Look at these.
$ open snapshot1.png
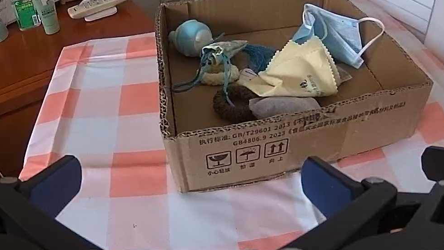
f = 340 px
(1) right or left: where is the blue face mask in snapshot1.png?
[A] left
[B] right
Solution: B
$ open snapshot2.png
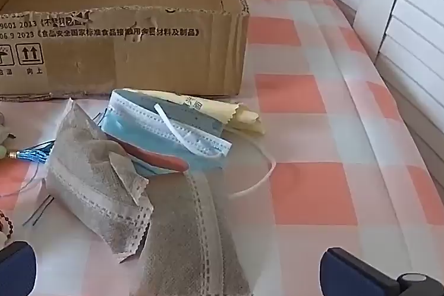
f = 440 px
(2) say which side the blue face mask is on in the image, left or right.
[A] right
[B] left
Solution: B
